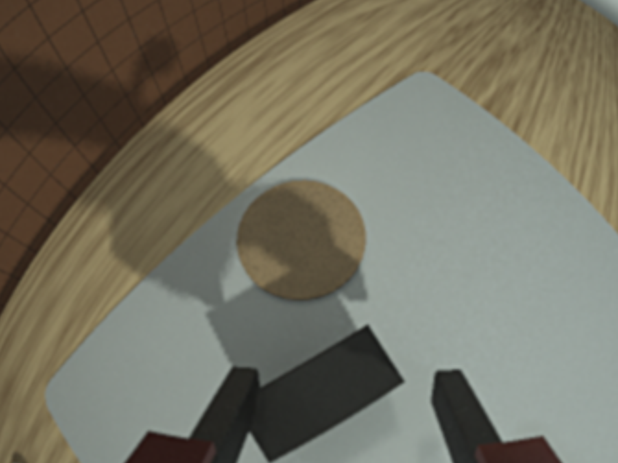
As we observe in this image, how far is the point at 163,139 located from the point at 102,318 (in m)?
0.16

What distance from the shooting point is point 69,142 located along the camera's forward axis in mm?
445

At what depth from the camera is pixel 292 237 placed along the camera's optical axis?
0.737 ft

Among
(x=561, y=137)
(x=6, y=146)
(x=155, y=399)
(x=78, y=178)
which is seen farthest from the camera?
(x=78, y=178)

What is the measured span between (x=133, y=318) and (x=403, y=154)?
231mm

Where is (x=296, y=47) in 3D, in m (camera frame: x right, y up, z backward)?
(-0.017, 0.193, -0.326)

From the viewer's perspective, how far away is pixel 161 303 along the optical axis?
0.21m

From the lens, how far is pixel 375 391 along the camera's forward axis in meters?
0.14

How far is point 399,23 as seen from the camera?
349mm

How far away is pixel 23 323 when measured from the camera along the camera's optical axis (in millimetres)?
211

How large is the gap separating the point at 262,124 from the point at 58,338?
0.775 ft

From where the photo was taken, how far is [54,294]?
221mm

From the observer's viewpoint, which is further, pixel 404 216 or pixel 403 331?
pixel 404 216

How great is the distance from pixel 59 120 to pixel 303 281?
470mm

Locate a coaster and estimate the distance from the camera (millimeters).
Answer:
(301,240), 223 millimeters

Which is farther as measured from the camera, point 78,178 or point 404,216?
point 78,178

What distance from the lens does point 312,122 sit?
10.87 inches

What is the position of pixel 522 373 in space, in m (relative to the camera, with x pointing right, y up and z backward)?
(0.141, -0.092, -0.182)

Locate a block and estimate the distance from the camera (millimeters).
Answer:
(323, 393), 141 millimeters
